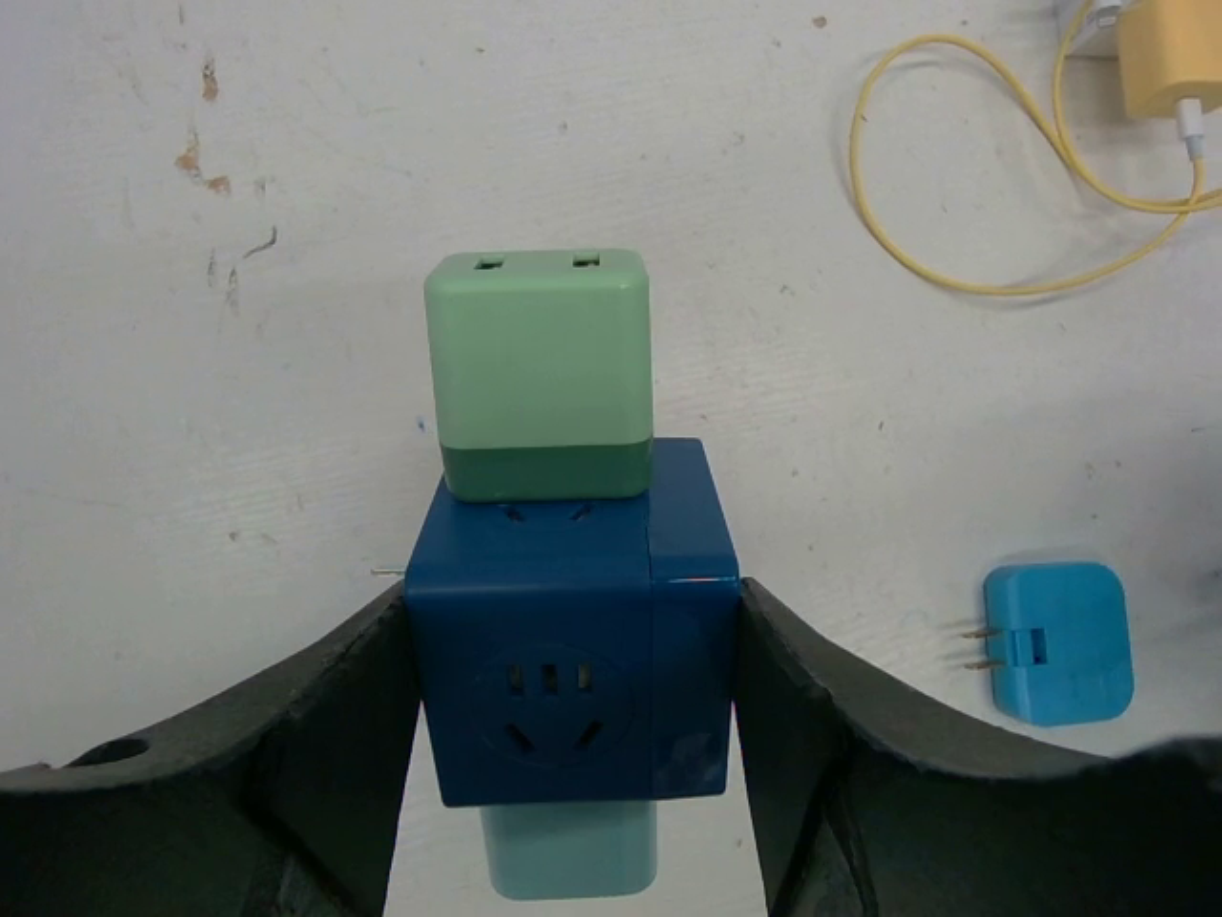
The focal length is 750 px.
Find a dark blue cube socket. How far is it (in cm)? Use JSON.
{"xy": [575, 621], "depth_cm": 12.8}
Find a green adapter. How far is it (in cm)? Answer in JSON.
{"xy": [537, 333], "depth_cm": 13.1}
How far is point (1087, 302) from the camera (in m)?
0.336
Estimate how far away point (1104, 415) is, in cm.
33.1
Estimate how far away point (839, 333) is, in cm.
31.4
